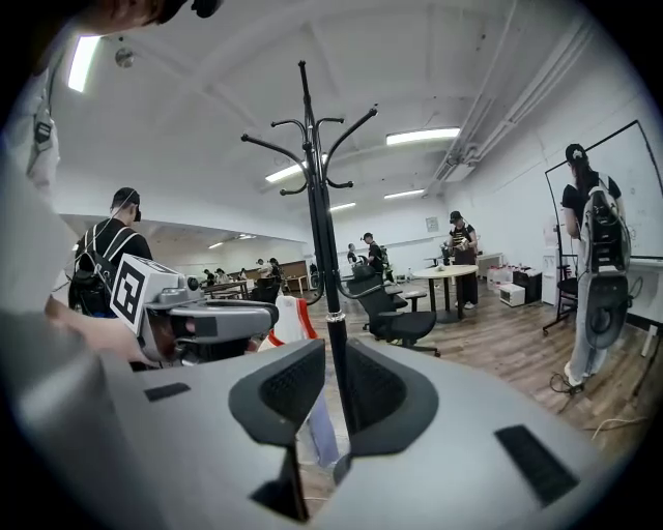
Operator: So how far away from us is the point at column 469, row 295 in this picture?
Robot: about 214 centimetres
Operator: Could you estimate how far the point at column 434, row 344 is from the camera?
Robot: about 153 centimetres
Operator: From the camera's point of view, is the point at column 441, row 233 or the point at column 291, row 181 farther away?
Robot: the point at column 441, row 233
